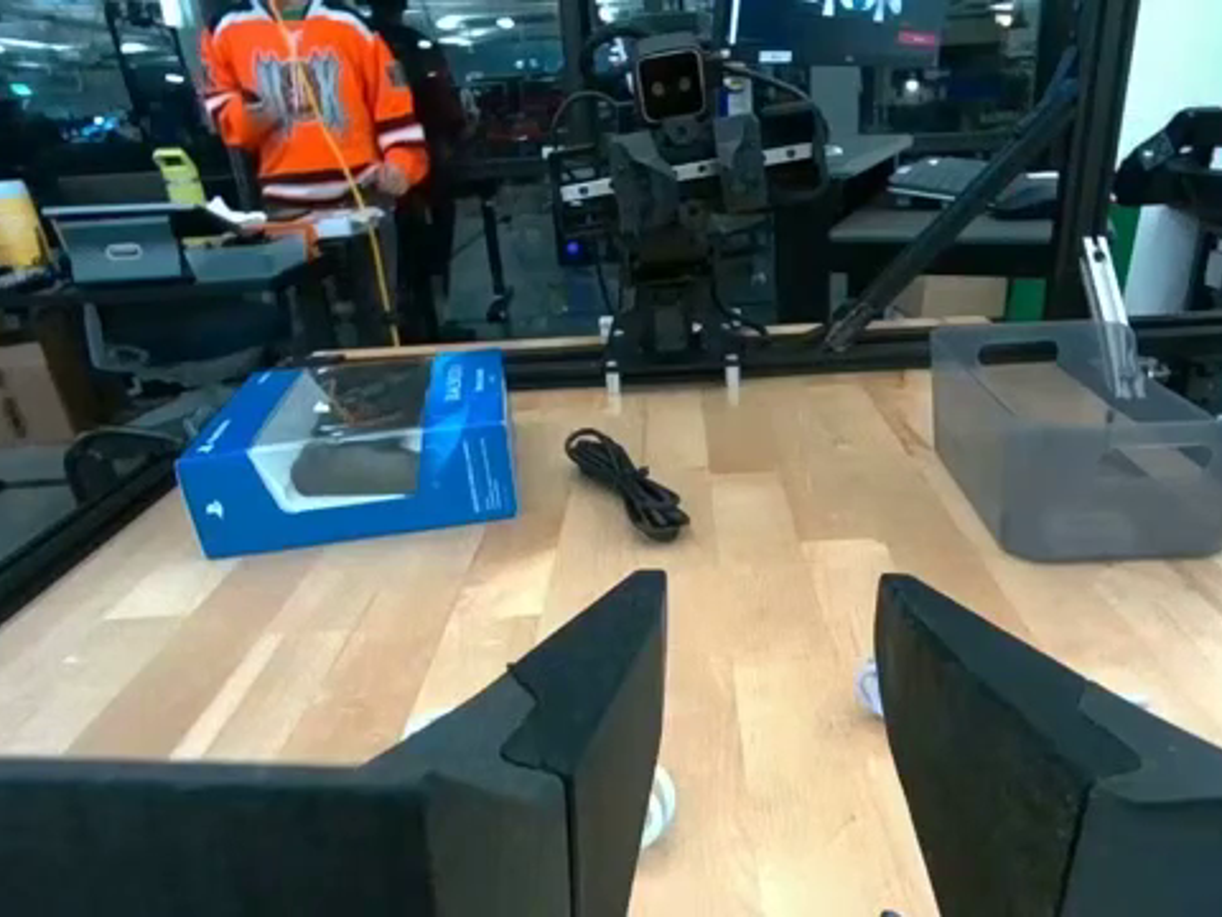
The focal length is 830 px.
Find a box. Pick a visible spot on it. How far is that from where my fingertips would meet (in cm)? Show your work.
Where the fingertips would meet: pixel (773, 610), depth ≈ 11.0 cm
Box: pixel (352, 449), depth ≈ 48.9 cm
Forward = object depth − fingertip depth = 48.9 − 11.0 = 37.9 cm
Right of the fingertips ≈ -21.5 cm
Down from the fingertips ≈ -2.9 cm
Distance = √(forward² + right² + down²) = √(37.9² + (-21.5)² + (-2.9)²) = 43.7 cm
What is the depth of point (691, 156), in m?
0.564
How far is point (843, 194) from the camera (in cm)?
109.5
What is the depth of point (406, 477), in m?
0.501
